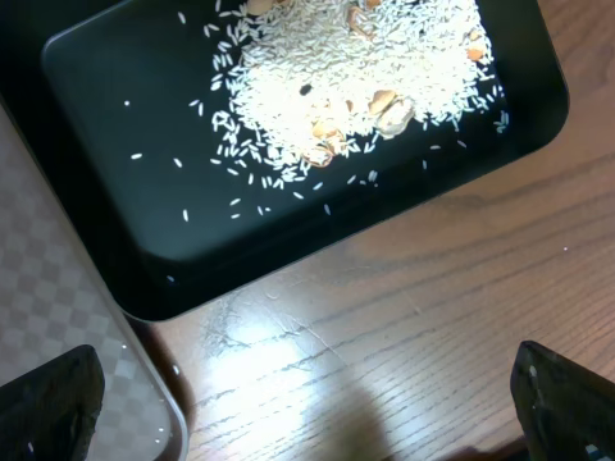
**How far is point (588, 92) from where the picture was taken? (in inches) Number only.**
10.5

**How far is point (19, 63) from where the picture was taken? (in inches) Number only.**
8.9

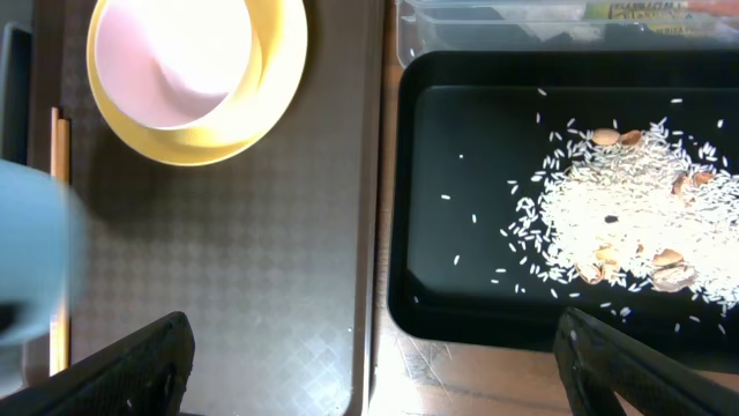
**How far is point (200, 258) from where the picture was taken? (in inches) Number only.**
12.2

**How far is point (665, 123) from where the picture was taken? (in inches) Number only.**
10.1

